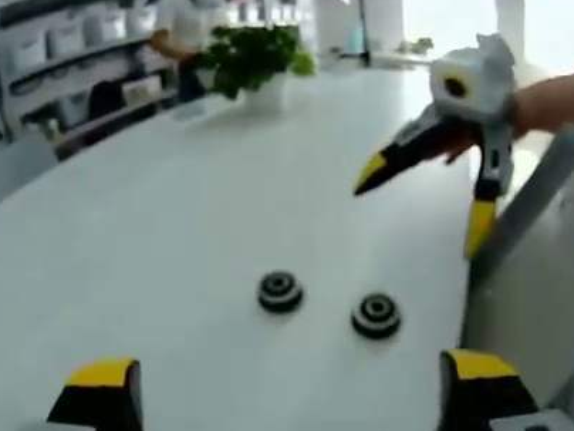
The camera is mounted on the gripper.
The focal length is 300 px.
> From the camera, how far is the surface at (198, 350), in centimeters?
It's about 24.4 cm away.
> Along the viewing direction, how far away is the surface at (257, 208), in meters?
Depth: 0.437 m.
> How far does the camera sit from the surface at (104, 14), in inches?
The camera is 58.3 in from the surface at (104, 14).
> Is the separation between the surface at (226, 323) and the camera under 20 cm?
no
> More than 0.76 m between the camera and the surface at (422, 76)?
yes
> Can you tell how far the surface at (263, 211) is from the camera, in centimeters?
It's roughly 42.7 cm from the lens.
